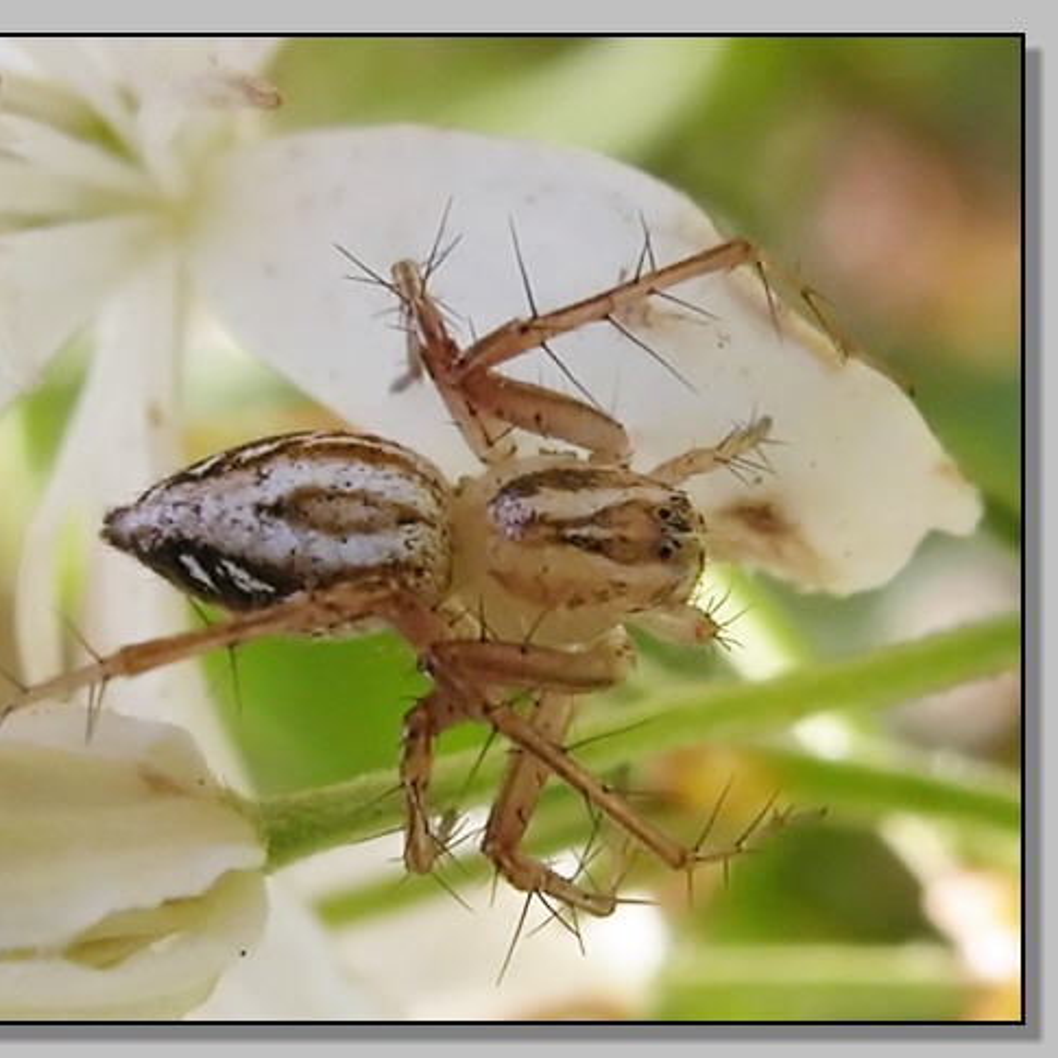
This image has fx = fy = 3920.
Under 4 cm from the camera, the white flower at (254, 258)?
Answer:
no
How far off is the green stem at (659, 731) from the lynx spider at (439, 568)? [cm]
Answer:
0.5
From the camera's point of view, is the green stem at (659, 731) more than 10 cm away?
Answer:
no
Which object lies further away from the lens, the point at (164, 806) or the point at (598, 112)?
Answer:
point at (598, 112)
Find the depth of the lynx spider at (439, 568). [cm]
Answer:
5.3
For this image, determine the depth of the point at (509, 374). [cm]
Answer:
5.4
